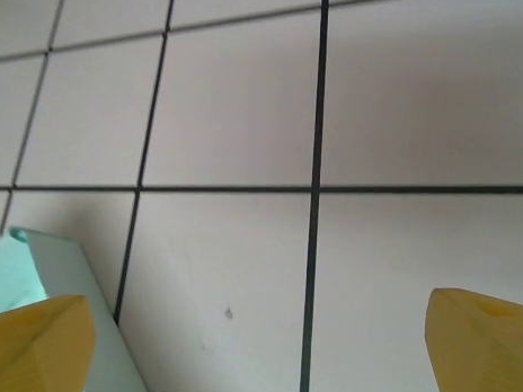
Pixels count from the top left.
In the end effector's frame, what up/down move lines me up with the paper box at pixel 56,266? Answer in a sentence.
You'd move 7.4 cm down.
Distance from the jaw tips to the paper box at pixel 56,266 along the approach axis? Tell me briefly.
Estimated 10.0 cm.
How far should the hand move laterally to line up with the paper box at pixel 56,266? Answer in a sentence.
It comes to 9.5 cm left.
